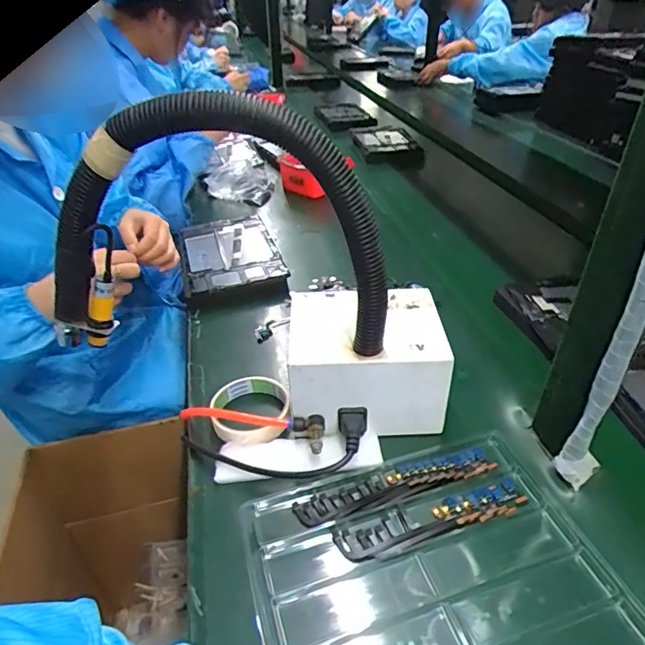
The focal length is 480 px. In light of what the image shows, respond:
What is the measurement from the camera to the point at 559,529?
16.23 inches

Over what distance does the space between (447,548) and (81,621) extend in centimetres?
27.2

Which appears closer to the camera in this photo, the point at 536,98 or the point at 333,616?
the point at 333,616

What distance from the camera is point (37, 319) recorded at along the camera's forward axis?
0.550m

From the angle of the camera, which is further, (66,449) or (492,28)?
(492,28)

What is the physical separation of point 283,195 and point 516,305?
59.5cm

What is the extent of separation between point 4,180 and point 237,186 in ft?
1.664

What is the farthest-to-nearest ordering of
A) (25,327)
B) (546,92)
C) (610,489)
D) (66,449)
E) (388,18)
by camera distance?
(388,18) > (546,92) > (66,449) > (25,327) > (610,489)

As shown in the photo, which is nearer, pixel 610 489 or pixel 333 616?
pixel 333 616

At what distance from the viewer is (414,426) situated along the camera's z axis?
498 millimetres

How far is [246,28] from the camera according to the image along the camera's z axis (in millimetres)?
2144

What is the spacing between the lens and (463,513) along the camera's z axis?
0.425m

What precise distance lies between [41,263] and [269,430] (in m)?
0.381

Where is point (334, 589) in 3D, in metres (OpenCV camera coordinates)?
(0.009, 0.210, 0.377)

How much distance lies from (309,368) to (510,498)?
21.9 centimetres

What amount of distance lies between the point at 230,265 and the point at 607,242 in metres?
0.544

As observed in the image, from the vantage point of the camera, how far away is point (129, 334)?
755 millimetres

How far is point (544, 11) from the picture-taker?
5.475 feet

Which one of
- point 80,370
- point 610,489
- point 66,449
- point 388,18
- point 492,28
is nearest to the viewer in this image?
point 610,489

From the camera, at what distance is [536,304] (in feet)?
2.185

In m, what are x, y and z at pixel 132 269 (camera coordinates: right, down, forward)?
(-0.233, -0.065, 0.586)

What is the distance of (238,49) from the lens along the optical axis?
91.91 inches

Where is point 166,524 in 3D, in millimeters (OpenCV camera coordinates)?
(-285, 369, 877)
